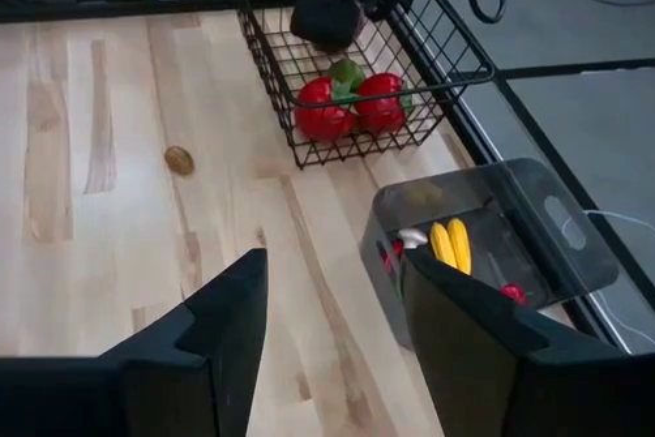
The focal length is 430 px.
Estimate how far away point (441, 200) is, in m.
0.429
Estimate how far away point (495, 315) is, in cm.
7.0
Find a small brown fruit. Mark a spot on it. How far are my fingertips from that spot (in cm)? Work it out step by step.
Where the fingertips would meet: at (346, 272), depth ~ 10.9 cm
Small brown fruit: at (178, 157), depth ~ 44.2 cm
Forward = object depth - fingertip depth = 44.2 - 10.9 = 33.3 cm
Right of the fingertips ~ -14.2 cm
Down from the fingertips ~ -6.3 cm
Distance = sqrt(forward**2 + right**2 + down**2) = sqrt(33.3**2 + (-14.2)**2 + (-6.3)**2) = 36.7 cm
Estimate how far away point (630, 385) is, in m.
0.041
